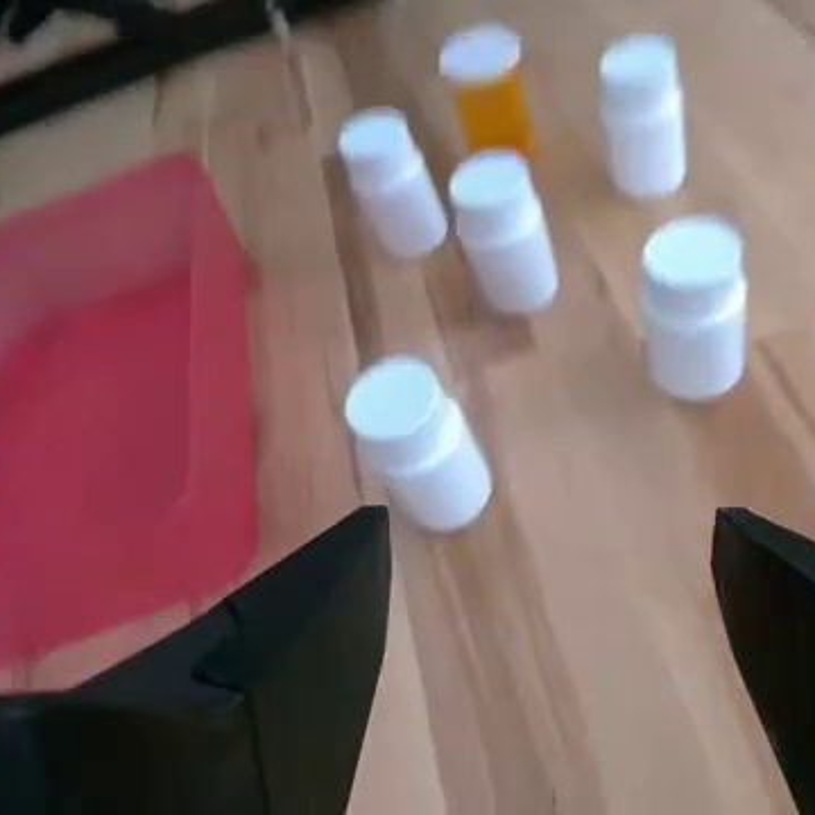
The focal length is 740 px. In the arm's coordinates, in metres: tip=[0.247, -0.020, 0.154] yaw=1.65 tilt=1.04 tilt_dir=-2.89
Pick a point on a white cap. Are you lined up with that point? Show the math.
White cap: pixel (483, 48)
Going straight down, the gripper lands at: (667, 772)
Gap right in the image ≈ -0.041 m
Gap up in the image ≈ 0.347 m
Image right, in the arm's axes = (cos(yaw), sin(yaw)) = (cos(1.65), sin(1.65)) = (-0.079, 0.997)
Image up, in the arm's axes = (-sin(yaw), cos(yaw)) = (-0.997, -0.079)
Move = gap right × image right + gap up × image up = -0.041 × (-0.079, 0.997) + 0.347 × (-0.997, -0.079) = (-0.343, -0.068) m
New position = tip + move = (0.247, -0.020) + (-0.343, -0.068) = (-0.096, -0.088) m
Distance to move = √((-0.343)² + (-0.068)²) = 0.350 m
Lined up (within 0.02 m)? 0.350 ≥ 0.02, so no
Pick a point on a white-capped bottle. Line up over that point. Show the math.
White-capped bottle: pixel (392, 182)
Going straight down, the gripper lands at: (667, 772)
Gap right in the image ≈ -0.092 m
Gap up in the image ≈ 0.266 m
Image right, in the arm's axes = (cos(yaw), sin(yaw)) = (cos(1.65), sin(1.65)) = (-0.079, 0.997)
Image up, in the arm's axes = (-sin(yaw), cos(yaw)) = (-0.997, -0.079)
Move = gap right × image right + gap up × image up = -0.092 × (-0.079, 0.997) + 0.266 × (-0.997, -0.079) = (-0.258, -0.113) m
New position = tip + move = (0.247, -0.020) + (-0.258, -0.113) = (-0.011, -0.133) m
Distance to move = √((-0.258)² + (-0.113)²) = 0.282 m
Lined up to begin with (within 0.02 m)? 0.282 ≥ 0.02, so no
